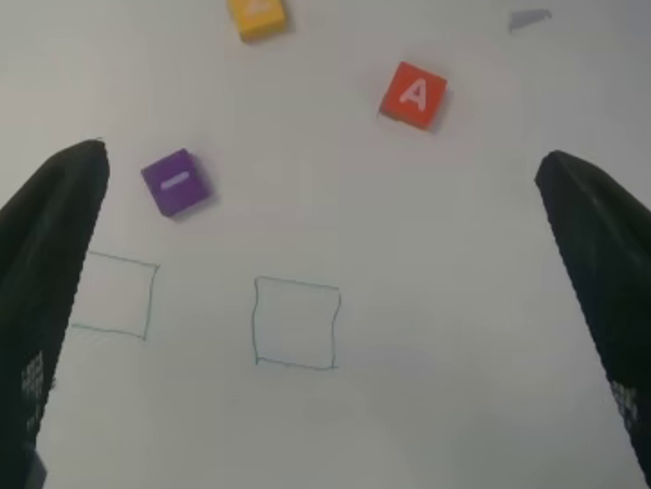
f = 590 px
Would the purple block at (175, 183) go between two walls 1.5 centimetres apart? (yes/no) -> no
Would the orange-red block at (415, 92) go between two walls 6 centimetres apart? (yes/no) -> yes
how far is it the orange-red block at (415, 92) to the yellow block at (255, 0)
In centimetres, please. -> 11.0 centimetres
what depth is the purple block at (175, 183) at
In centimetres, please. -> 34.0 centimetres
